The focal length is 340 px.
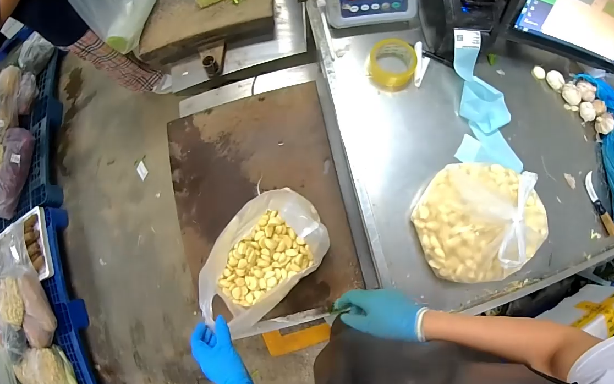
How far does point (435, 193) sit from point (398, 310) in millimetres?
242

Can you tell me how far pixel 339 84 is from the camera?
0.681 metres

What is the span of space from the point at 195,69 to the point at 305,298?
0.830m

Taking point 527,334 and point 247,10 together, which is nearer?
point 527,334

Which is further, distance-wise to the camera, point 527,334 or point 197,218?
point 197,218

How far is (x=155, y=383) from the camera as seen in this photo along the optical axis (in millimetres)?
1368

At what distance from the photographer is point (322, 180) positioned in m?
0.894

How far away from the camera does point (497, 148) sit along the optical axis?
64.6cm

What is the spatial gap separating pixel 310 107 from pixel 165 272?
1.041 meters

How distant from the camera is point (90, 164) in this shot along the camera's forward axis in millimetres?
1587

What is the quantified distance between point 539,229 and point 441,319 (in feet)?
1.017

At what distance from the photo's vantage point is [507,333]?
1.196 feet

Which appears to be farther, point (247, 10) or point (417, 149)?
point (247, 10)

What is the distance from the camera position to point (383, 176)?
0.659 meters

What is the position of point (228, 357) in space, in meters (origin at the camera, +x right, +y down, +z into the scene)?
(-0.127, 0.236, 0.451)

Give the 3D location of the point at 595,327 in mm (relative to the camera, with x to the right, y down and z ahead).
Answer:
(860, 397, 686)

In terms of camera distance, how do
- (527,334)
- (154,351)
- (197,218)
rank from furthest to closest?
(154,351)
(197,218)
(527,334)

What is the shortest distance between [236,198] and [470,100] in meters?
0.628

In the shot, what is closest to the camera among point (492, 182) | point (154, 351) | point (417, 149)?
point (492, 182)

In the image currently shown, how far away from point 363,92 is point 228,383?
1.932 feet

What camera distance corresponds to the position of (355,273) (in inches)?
33.19

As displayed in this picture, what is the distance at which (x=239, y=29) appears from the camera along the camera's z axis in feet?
3.376

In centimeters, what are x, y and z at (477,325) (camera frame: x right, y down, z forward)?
(22.6, 18.0, 38.9)
